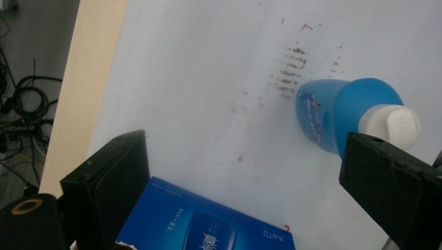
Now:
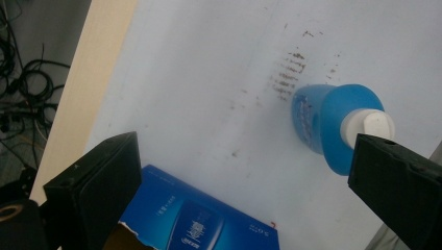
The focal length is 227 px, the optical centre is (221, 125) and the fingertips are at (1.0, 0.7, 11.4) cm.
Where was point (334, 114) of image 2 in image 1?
[350, 112]
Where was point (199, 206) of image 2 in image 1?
[209, 217]
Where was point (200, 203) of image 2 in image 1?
[210, 213]
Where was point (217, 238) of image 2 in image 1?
[231, 248]
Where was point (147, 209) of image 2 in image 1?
[155, 227]
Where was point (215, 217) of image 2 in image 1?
[226, 227]
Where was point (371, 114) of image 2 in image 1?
[395, 111]
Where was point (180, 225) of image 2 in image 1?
[192, 240]
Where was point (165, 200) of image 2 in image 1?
[173, 214]
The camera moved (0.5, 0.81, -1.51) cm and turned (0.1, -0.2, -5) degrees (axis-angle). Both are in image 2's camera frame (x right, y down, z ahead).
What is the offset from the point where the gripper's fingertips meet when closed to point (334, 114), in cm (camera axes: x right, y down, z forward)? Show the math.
Same point in image 1: (350, 112)
Lens distortion: small
Corrected for the turn = (350, 112) rotated by (-0.1, 0.2, 5) degrees = (352, 124)
Parallax in x = 352 - 334 = 18 px
Pixels from centre = 352 - 221 = 131 px
Depth = (focal length × move right - pixels from centre × move ahead) / parallax = (227 × 0.5 - 131 × (-1.51)) / 18 = (113.5 - (-197.81)) / 18 = 311.31 / 18 = 17.3 cm
Right of the camera = (x - centre x) × depth / focal length = (334 - 221) × 17.3 / 227 = 8.6 cm
Down from the camera = (y - centre y) × depth / focal length = (114 - 125) × 17.3 / 227 = -0.8 cm
From the fingertips = (right, down, depth) - fingertips = (8.6, -0.8, 17.3) - (1.0, 0.7, 11.4) = (7.6, -1.5, 5.9) cm
Between the fingers? no
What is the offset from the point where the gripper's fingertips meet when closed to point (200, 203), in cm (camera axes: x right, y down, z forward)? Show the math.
Same point in image 1: (210, 213)
Lens distortion: small
Corrected for the turn = (210, 213) rotated by (-0.1, 0.2, 5) degrees = (203, 212)
Parallax in y = 212 - 203 = 9 px, too small to triangulate
Estimated depth ≈ 34.7 cm
Right of the camera = (x - centre x) × depth / focal length = (200 - 221) × 34.7 / 227 = -3.2 cm
Down from the camera = (y - centre y) × depth / focal length = (203 - 125) × 34.7 / 227 = 11.9 cm
From the fingertips = (right, down, depth) - fingertips = (-3.2, 11.9, 34.7) - (1.0, 0.7, 11.4) = (-4.2, 11.2, 23.3) cm
Between the fingers? no
